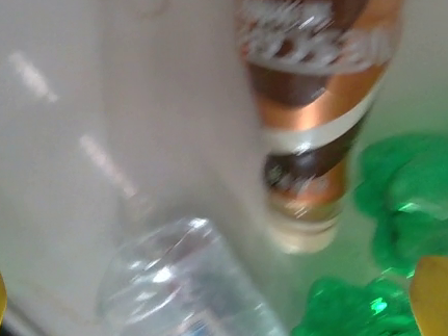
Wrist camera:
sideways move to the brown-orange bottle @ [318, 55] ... 35 millimeters to the right
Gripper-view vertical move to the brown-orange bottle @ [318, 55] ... Up
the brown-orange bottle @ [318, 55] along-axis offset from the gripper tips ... 53 millimeters
